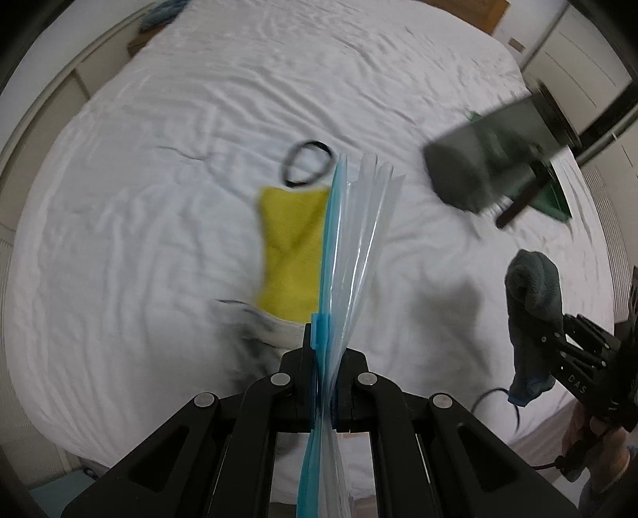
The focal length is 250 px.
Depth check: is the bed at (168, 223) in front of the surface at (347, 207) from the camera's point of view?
No.
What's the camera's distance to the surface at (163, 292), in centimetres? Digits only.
22.9
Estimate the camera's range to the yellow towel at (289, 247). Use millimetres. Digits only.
240
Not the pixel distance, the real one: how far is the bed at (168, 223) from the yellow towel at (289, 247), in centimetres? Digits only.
15.6
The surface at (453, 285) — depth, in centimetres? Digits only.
28.1
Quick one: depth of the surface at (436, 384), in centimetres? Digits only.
24.4
